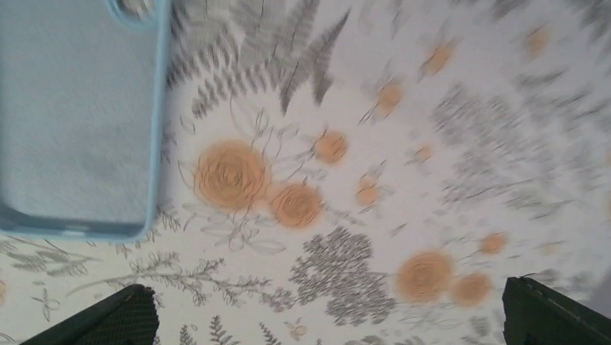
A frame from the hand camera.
<question>The phone case located at (67,100) is how far from the camera?</question>
<answer>Maybe 17.9 cm.</answer>
<question>Of point (142,89) and point (532,126), is the latter farther from the camera? Return a boolean.</question>
<answer>true</answer>
<question>What's the z-distance of the flowered desk located at (440,134) from the camera?</question>
<answer>The camera is 21.6 cm from the flowered desk located at (440,134).</answer>
<question>Depth estimate for point (582,135), please.</question>
<answer>Somewhere near 23.1 cm.</answer>
<question>Does the gap between the lens and point (69,10) exceed 7.3 cm? Return a boolean.</question>
<answer>true</answer>
<question>How much distance separates the camera from point (227,274)?</question>
<answer>22.3 cm, roughly.</answer>
